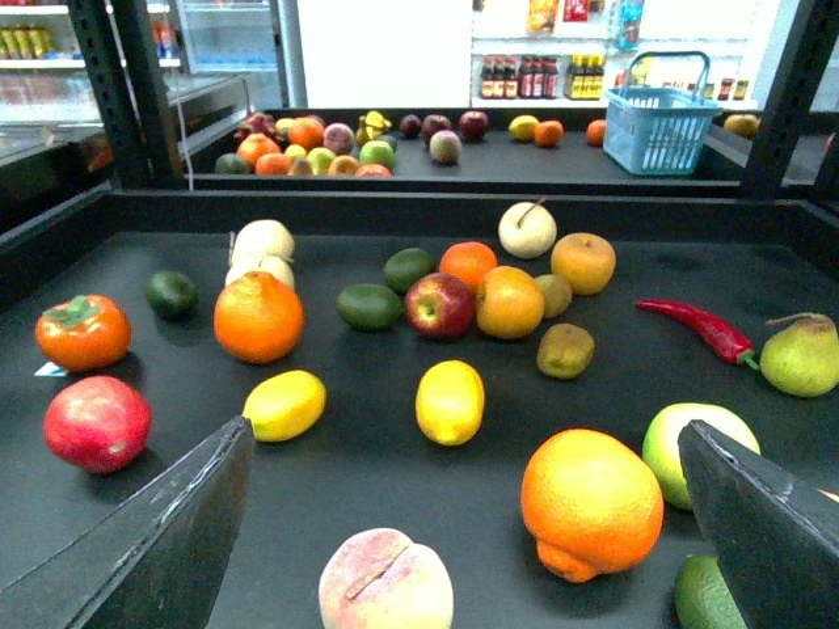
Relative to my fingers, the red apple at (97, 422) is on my left.
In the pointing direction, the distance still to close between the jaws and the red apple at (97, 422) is 253 mm.
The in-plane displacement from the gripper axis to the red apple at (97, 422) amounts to 277 mm to the left and 219 mm down.
